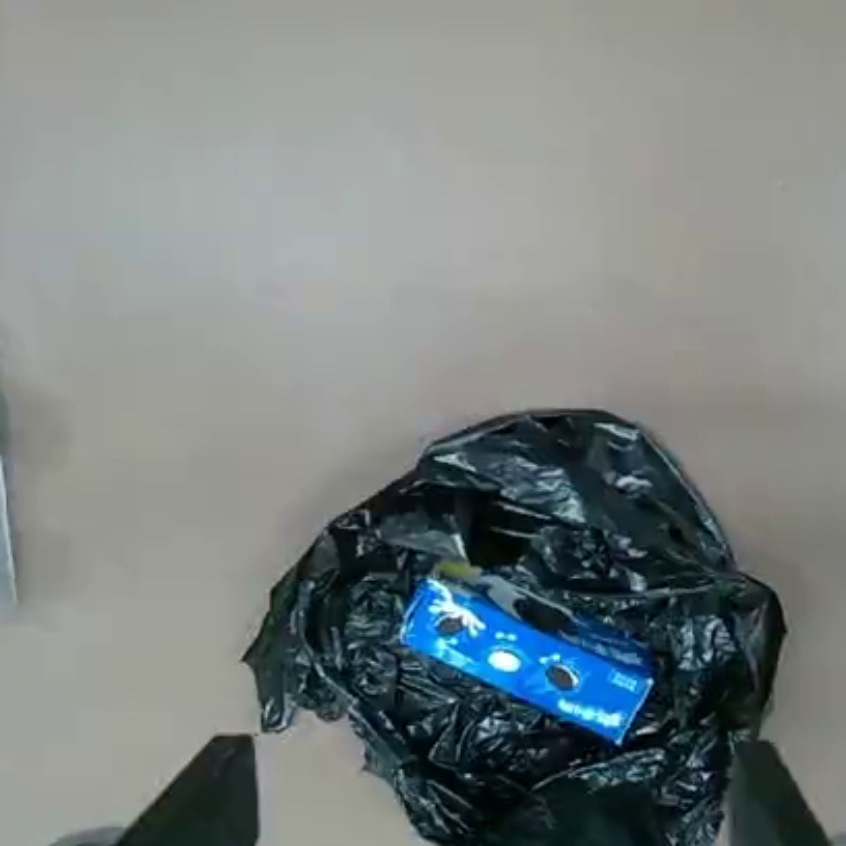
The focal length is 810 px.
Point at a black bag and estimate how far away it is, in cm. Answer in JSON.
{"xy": [562, 500], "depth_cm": 50.4}
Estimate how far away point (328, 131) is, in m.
0.554
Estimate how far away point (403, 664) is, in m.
0.629
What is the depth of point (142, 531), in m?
0.623
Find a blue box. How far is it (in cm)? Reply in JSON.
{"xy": [575, 670], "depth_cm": 56.7}
